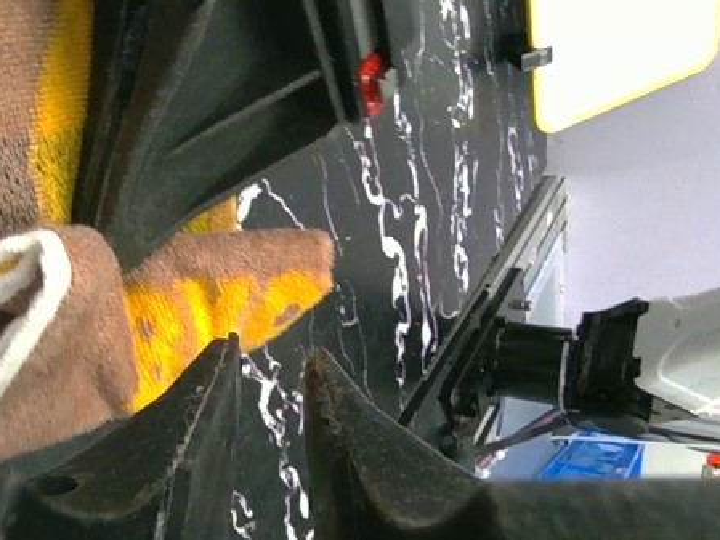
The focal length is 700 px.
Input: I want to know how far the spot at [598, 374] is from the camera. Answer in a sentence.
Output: The spot at [598, 374] sits 52.1cm from the camera.
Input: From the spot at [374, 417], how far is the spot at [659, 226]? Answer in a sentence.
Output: The actual distance between the spot at [374, 417] and the spot at [659, 226] is close to 74.5cm.
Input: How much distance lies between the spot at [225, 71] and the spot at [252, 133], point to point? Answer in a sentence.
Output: Taking depth into account, the spot at [225, 71] and the spot at [252, 133] are 2.4cm apart.
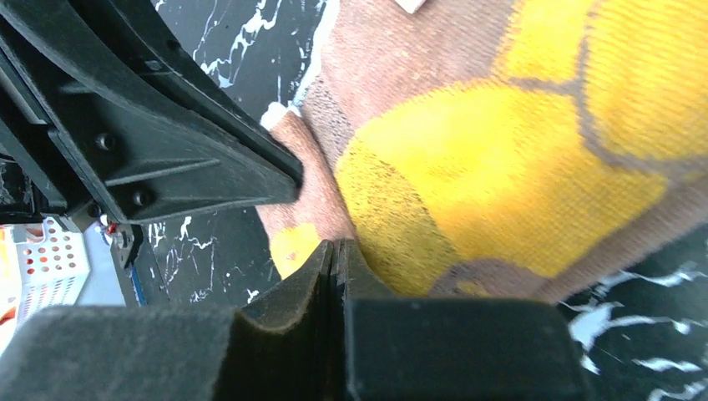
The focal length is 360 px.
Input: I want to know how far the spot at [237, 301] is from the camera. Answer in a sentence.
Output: The spot at [237, 301] sits 24.6cm from the camera.
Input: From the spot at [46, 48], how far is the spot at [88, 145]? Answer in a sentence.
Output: The actual distance between the spot at [46, 48] and the spot at [88, 145] is close to 3.8cm.
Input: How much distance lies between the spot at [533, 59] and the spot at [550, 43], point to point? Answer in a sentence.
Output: Taking depth into account, the spot at [533, 59] and the spot at [550, 43] are 0.5cm apart.
